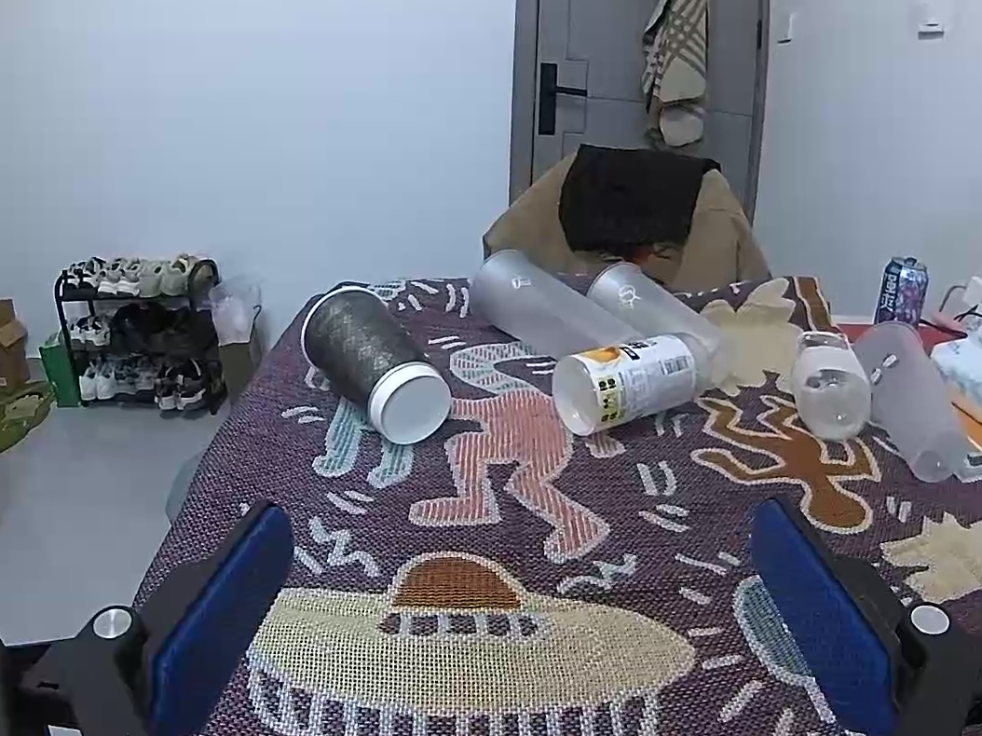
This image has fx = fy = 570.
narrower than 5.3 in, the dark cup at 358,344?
Yes
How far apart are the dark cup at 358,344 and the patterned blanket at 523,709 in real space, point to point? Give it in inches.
11.8 in
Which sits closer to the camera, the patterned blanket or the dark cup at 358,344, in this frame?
The patterned blanket
